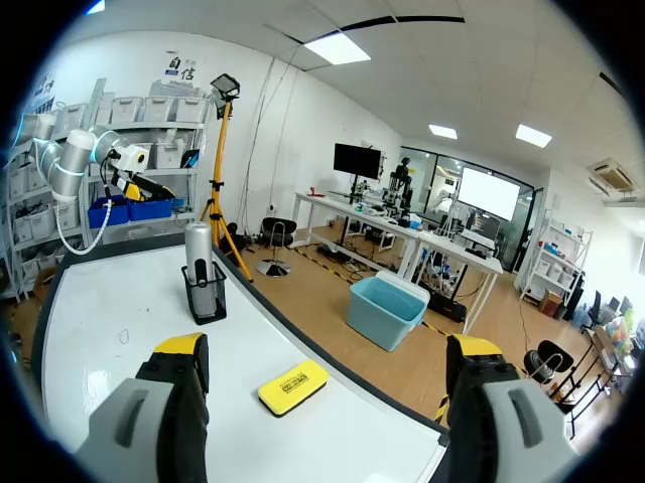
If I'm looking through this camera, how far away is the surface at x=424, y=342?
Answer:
1.478 m
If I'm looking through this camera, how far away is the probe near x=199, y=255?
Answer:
0.321 m
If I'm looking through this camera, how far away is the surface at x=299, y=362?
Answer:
0.329 m
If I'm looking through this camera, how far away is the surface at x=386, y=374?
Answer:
1.156 m
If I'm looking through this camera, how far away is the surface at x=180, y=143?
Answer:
1.325 m
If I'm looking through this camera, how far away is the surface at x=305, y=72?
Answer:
2.442 m
